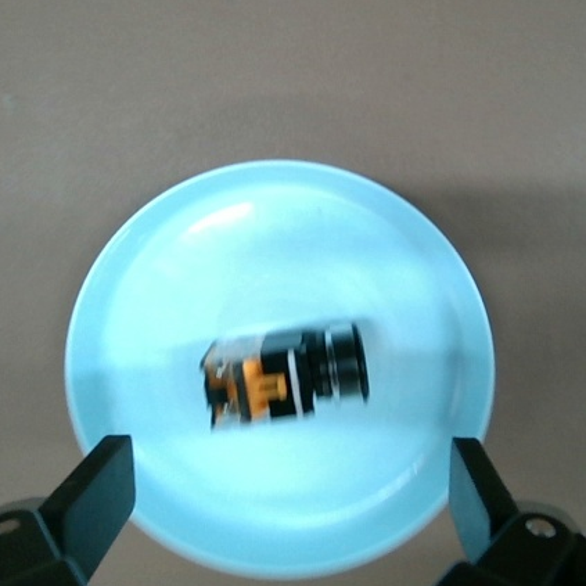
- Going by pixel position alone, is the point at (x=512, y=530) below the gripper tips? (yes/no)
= Yes
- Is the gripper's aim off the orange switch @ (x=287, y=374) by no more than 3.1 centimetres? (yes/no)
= Yes
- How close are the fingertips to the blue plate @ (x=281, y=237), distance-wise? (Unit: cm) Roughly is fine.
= 10
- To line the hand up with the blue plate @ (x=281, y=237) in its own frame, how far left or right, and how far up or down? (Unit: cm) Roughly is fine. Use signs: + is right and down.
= (-1, -7)
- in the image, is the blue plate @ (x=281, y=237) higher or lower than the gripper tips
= Higher
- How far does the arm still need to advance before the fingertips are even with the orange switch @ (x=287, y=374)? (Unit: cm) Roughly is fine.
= 6
